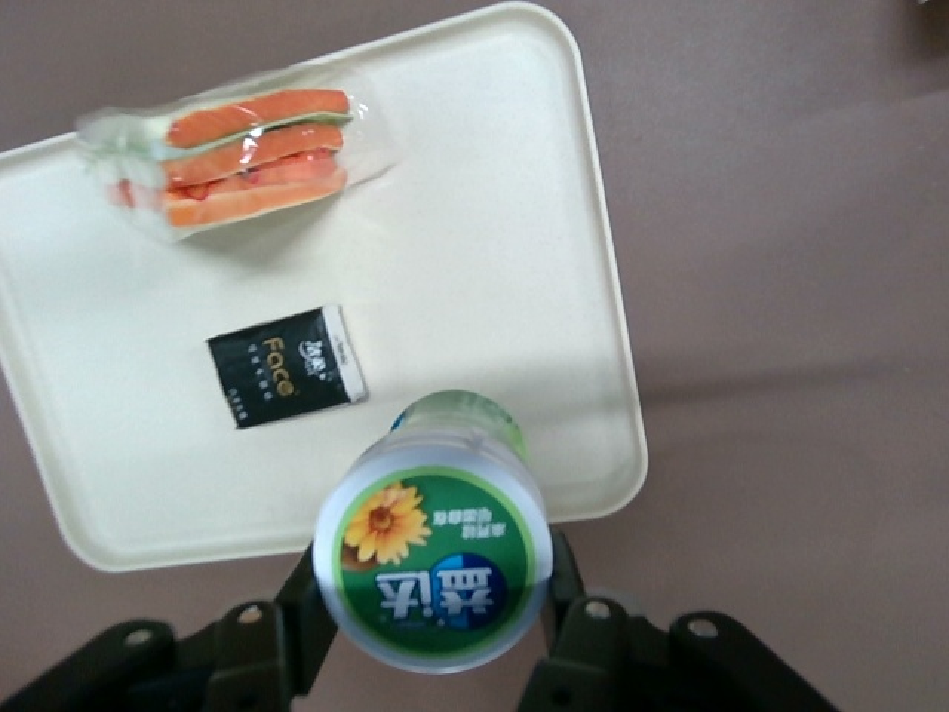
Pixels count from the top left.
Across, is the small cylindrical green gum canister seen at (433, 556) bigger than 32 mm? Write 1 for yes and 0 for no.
1
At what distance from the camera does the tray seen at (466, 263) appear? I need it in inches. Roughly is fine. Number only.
12
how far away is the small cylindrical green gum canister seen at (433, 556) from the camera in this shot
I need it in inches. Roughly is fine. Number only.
5
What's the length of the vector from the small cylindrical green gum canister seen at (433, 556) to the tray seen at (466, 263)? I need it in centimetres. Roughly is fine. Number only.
21
